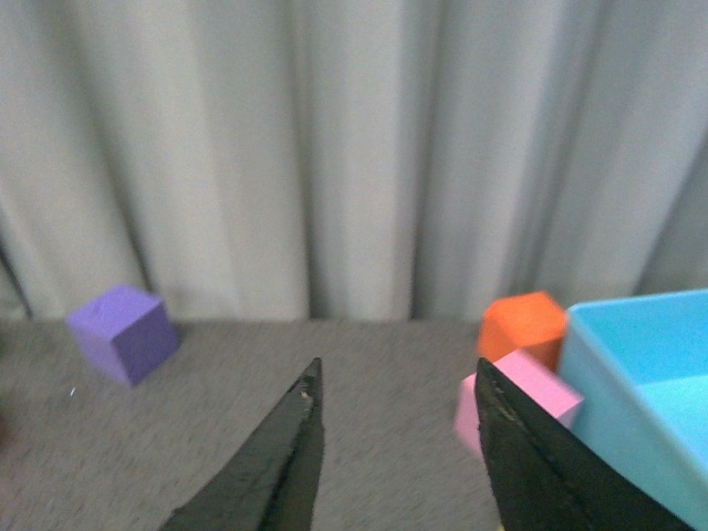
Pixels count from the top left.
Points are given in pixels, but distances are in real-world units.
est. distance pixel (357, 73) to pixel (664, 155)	11.0 inches
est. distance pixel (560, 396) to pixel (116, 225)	16.4 inches
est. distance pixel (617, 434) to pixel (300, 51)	14.8 inches
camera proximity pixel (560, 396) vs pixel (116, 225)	pixel (560, 396)
